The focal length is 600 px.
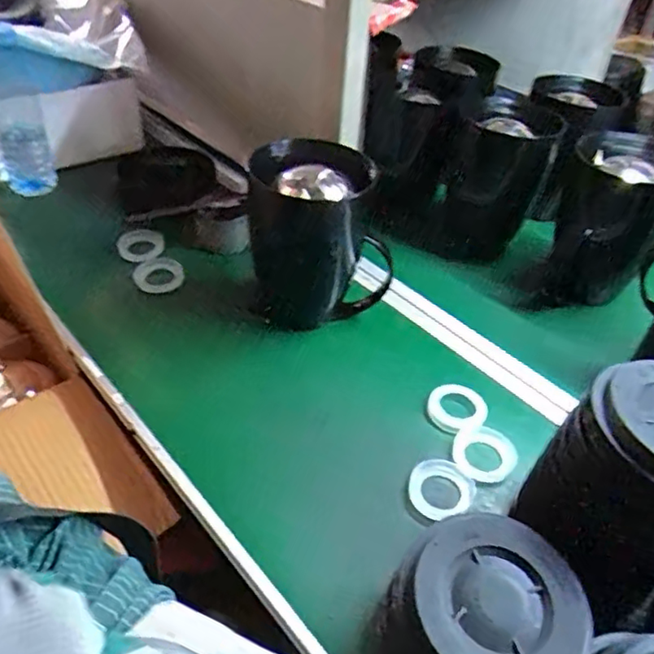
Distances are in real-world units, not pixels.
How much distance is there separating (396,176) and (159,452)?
63.3 centimetres

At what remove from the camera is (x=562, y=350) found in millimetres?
769

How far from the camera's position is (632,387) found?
1.401ft

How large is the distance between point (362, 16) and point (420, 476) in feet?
1.426

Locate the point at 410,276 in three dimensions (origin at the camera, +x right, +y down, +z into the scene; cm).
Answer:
(11.8, -7.1, 84.8)

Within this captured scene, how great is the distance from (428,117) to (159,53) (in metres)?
0.531

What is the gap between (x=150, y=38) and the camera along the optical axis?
105.3 cm

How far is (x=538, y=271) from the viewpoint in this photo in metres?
0.890

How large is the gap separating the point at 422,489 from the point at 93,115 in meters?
0.806

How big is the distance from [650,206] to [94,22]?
0.835 metres

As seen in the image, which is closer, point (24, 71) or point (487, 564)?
point (487, 564)

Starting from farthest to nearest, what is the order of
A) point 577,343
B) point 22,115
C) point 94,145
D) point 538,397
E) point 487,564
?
point 94,145 > point 22,115 > point 577,343 > point 538,397 > point 487,564

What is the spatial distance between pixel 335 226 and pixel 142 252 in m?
0.285

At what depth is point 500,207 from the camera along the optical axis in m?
0.883

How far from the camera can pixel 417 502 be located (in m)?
0.539

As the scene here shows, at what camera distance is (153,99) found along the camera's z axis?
1.083 m

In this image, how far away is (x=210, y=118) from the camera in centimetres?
100.0

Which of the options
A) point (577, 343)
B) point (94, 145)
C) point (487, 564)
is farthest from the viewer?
point (94, 145)

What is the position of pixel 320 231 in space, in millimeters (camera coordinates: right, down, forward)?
(-7, -113, 712)

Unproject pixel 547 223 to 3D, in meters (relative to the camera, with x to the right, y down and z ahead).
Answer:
(0.326, -0.154, 0.889)

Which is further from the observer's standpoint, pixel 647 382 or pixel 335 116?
pixel 335 116

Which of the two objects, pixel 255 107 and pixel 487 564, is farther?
pixel 255 107

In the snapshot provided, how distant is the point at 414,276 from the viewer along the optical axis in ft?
2.773
